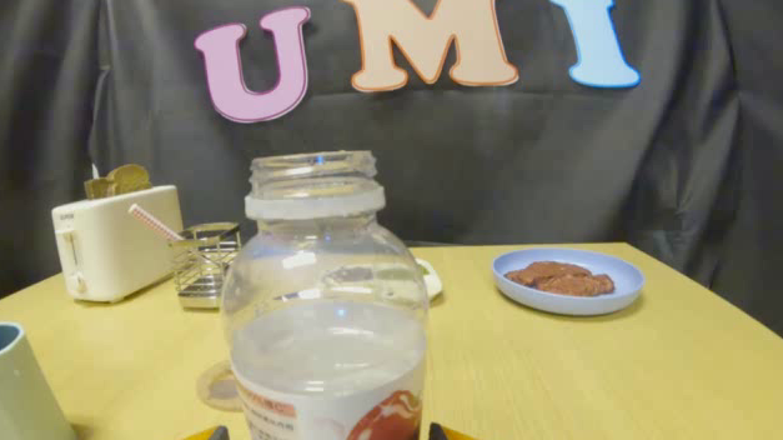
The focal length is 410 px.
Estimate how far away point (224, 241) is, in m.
0.519
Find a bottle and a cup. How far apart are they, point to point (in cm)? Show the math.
Bottle: pixel (325, 293), depth ≈ 10.9 cm
Cup: pixel (9, 376), depth ≈ 18.1 cm
Difference across the image ≈ 21.0 cm
Depth difference = 18.1 - 10.9 = 7.2 cm
Straight-line distance = √(difference across the image² + depth difference²) = √(21.0² + 7.2²) = 22.2 cm
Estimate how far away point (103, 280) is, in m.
0.540
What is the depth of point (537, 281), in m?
0.473
